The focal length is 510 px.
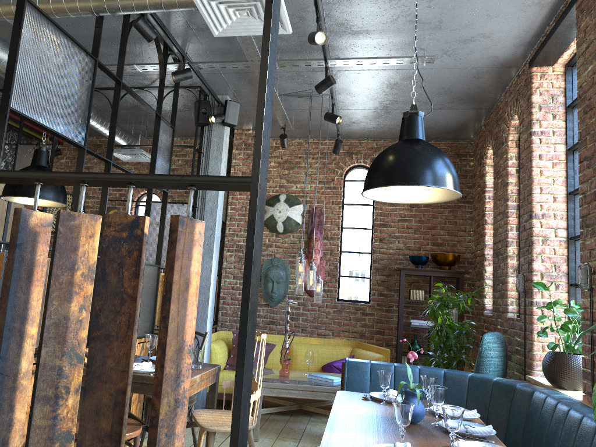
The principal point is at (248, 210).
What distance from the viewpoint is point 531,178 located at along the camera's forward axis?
13.0 feet

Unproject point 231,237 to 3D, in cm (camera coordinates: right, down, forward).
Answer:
(-22, 34, 646)

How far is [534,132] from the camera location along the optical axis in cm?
400

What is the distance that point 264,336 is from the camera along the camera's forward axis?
3375mm

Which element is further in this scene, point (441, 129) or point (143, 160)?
point (143, 160)

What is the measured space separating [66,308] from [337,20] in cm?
363

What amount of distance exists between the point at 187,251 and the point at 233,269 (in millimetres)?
5760

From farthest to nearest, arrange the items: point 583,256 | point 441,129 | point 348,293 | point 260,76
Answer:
1. point 348,293
2. point 441,129
3. point 583,256
4. point 260,76

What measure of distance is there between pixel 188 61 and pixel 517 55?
2699 millimetres

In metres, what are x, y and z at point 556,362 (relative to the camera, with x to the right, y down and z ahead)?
(1.92, 0.95, 3.21)

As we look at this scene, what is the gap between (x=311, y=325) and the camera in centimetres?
640

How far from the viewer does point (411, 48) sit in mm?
4179

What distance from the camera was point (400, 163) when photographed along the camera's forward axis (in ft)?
8.68

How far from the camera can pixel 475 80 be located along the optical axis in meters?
4.69

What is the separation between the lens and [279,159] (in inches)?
270

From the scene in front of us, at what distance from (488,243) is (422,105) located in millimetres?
1634

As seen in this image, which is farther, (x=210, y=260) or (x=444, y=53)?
(x=210, y=260)

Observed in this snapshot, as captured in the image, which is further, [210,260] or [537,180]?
[210,260]

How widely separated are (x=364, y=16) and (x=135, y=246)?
355 cm

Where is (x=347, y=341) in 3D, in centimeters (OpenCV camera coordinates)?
(120, 160, 624)

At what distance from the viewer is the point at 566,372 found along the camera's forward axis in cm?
316

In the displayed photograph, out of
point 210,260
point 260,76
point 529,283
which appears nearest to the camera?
point 260,76

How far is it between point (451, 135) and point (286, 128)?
2.04 metres
